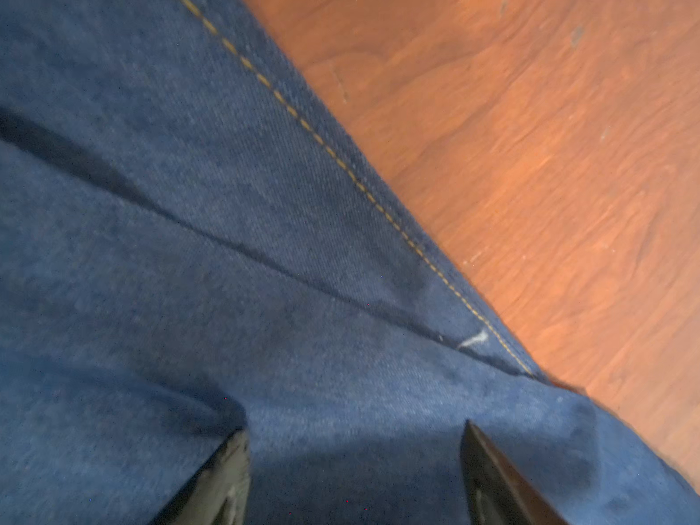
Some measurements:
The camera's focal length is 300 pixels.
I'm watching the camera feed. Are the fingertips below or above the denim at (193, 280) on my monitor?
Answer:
In the photo, the fingertips are below the denim at (193, 280).
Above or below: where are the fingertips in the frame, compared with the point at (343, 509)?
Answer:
In the frame, the fingertips are above the point at (343, 509).
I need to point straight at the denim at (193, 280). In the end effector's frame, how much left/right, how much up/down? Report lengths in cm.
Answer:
To center the denim at (193, 280) on the tool axis, the gripper moves 4 centimetres to the left and 5 centimetres up.
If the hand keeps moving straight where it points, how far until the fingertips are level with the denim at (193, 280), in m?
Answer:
I'd say 0.01 metres.
